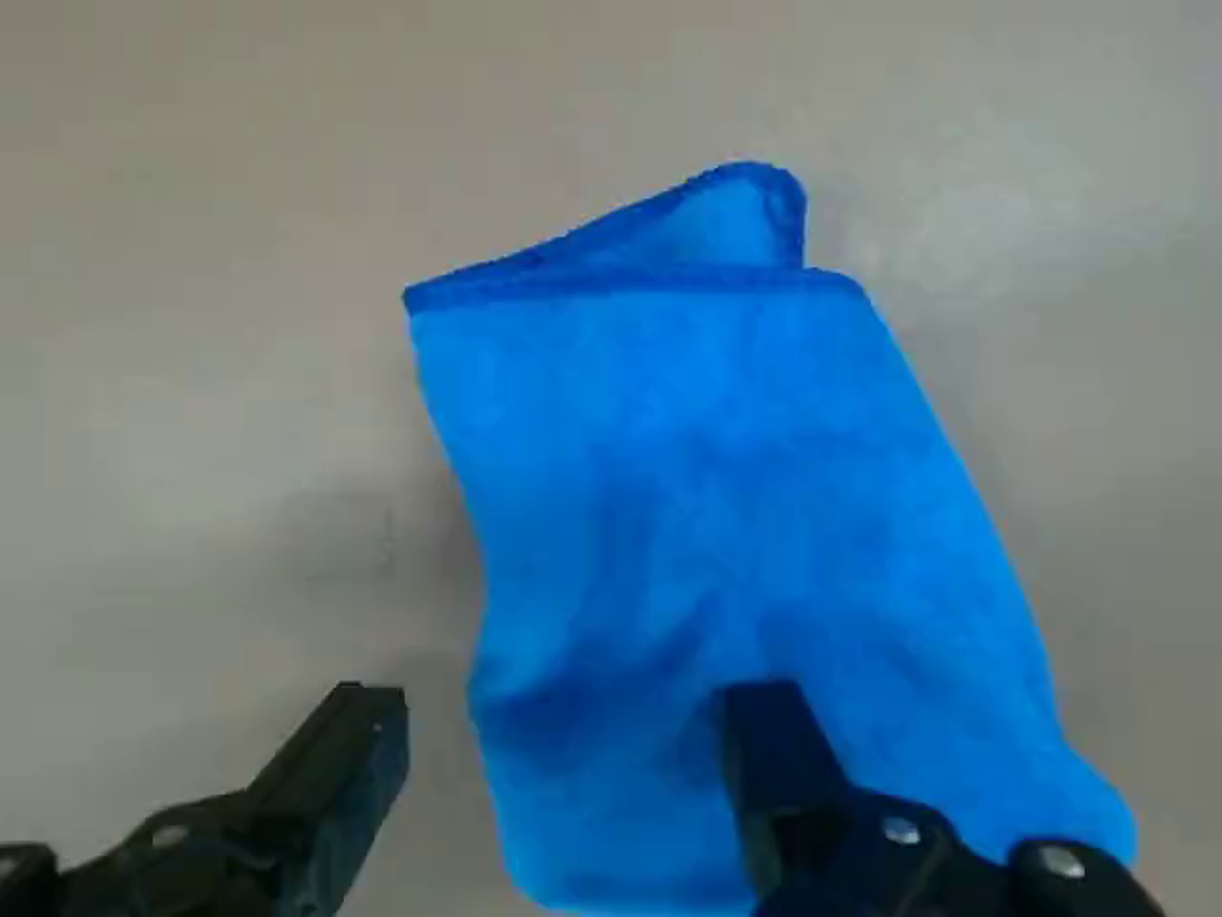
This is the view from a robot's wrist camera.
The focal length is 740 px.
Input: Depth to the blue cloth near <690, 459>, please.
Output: 0.152 meters.
